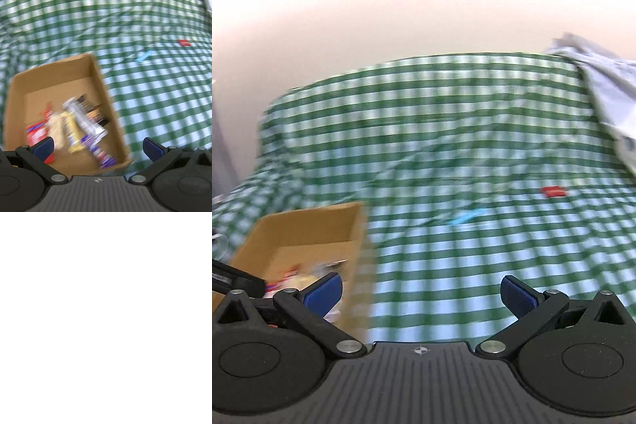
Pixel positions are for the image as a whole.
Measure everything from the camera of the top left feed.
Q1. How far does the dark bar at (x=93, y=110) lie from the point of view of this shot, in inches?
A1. 15.0 in

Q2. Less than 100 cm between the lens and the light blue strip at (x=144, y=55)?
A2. Yes

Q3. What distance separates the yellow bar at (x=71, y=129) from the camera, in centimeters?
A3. 34.7 cm

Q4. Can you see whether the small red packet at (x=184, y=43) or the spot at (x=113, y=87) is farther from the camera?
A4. The small red packet at (x=184, y=43)

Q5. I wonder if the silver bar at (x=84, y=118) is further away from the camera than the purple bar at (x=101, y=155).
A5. Yes

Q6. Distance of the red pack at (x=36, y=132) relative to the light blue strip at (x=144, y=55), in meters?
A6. 0.512 m

